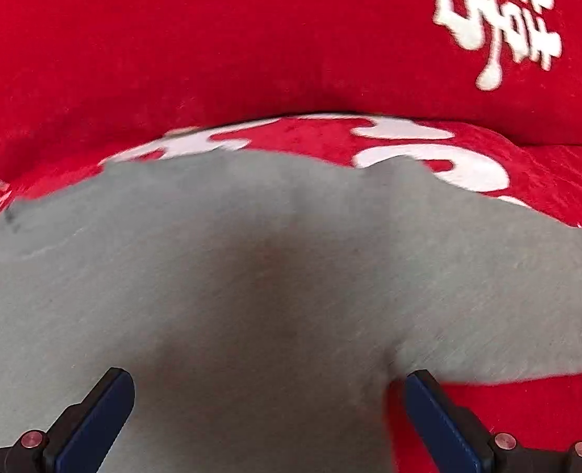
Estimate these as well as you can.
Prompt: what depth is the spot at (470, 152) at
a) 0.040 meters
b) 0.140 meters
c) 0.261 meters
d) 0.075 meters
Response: c

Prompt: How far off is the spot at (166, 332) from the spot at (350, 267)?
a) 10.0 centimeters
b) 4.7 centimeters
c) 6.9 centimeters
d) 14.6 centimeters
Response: a

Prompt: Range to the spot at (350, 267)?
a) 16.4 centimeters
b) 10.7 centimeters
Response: a

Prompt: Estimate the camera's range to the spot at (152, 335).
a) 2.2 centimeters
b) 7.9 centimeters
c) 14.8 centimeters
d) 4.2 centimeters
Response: c

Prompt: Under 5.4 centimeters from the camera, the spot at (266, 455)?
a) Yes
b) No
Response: b

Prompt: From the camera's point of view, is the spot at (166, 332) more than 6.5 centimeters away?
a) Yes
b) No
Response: a

